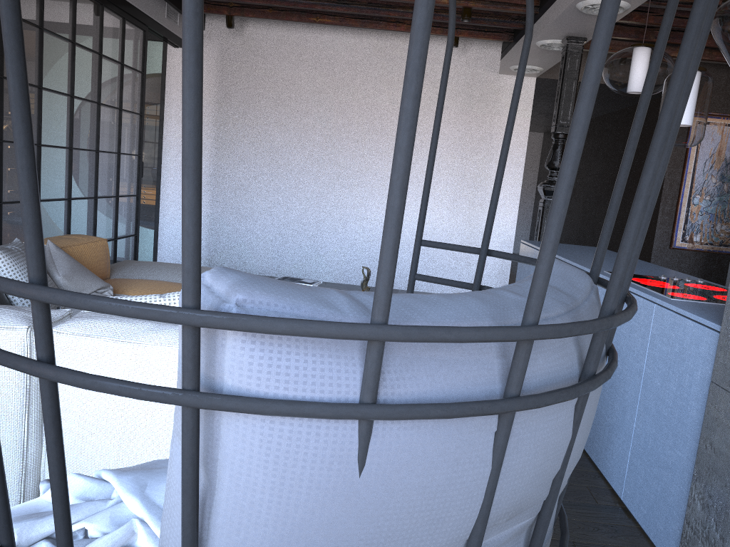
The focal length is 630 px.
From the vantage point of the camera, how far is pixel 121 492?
2.48ft

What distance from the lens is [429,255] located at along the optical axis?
7014 millimetres

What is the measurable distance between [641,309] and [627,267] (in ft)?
7.17

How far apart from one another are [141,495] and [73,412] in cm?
129

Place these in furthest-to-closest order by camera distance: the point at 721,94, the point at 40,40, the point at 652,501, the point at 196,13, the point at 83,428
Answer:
1. the point at 721,94
2. the point at 40,40
3. the point at 652,501
4. the point at 83,428
5. the point at 196,13

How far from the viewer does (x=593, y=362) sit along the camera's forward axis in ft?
1.82

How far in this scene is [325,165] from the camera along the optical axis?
6906mm

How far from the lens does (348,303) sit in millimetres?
467

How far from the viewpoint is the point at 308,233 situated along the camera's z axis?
7.03 m

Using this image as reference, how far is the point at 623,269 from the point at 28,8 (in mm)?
4477

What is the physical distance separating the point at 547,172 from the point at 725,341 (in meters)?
10.5

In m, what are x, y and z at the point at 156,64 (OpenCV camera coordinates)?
(-2.25, -2.31, 6.83)

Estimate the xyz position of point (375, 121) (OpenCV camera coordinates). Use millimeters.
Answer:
(111, -1685, 6817)

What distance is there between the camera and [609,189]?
8.46 meters

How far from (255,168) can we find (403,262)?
6.35 feet

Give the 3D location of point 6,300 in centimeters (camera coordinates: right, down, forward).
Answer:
(-158, 10, 278)

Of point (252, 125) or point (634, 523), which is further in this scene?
point (252, 125)

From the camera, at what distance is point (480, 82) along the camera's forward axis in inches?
265

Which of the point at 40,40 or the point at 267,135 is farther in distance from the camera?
the point at 267,135

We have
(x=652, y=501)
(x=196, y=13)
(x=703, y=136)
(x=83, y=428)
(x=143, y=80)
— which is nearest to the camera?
(x=196, y=13)

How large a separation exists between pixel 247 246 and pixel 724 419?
19.0 feet

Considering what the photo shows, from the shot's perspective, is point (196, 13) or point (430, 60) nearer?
point (196, 13)

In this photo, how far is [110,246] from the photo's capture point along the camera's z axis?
5512mm
